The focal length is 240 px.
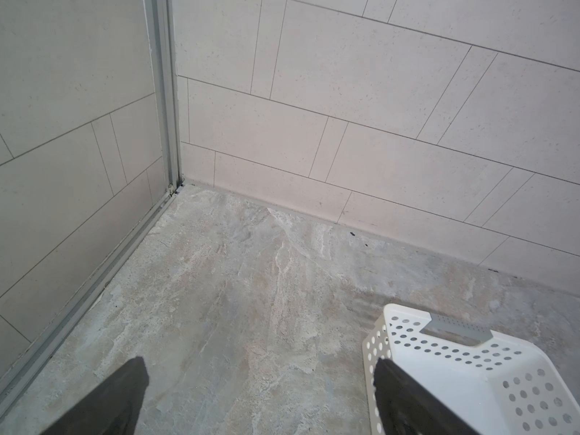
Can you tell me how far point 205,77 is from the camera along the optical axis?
0.443m

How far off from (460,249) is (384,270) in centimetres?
22.0

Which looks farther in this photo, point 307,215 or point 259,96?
point 307,215

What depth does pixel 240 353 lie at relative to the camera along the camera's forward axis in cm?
30.6

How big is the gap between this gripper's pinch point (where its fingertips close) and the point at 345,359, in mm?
284

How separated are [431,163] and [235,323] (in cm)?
43.3

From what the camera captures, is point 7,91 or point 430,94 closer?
point 7,91

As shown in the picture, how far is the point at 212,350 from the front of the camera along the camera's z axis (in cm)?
29.9

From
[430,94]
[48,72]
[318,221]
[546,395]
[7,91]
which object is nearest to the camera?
[7,91]

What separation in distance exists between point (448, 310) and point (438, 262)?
104 mm

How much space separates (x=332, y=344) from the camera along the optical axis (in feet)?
1.131

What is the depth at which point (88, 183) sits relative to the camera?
12.73 inches

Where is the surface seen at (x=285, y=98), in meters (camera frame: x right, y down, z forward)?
(-0.011, -0.202, 0.445)

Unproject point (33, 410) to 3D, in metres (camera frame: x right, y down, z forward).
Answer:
(-0.260, 0.183, 0.218)

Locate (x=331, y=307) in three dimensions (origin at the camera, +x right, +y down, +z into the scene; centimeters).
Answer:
(6.1, 13.2, 38.4)

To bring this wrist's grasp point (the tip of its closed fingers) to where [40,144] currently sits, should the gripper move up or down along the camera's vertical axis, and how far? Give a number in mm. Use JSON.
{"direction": "up", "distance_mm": 128}

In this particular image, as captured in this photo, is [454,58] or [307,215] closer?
[454,58]

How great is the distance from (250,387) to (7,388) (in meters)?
0.270

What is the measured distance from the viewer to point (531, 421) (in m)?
0.322

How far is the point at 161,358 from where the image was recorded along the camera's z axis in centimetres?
27.8

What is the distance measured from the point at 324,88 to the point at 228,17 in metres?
0.187

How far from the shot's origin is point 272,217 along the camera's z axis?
503mm

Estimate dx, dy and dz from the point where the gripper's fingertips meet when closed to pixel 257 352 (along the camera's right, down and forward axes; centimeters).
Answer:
(-3.5, 11.3, 21.8)

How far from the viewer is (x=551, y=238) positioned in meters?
0.526

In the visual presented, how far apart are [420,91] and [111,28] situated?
0.465 meters

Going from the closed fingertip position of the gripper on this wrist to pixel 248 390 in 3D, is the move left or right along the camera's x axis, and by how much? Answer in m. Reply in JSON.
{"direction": "left", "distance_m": 0.040}

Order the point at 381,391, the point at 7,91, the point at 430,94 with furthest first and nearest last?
the point at 430,94
the point at 7,91
the point at 381,391
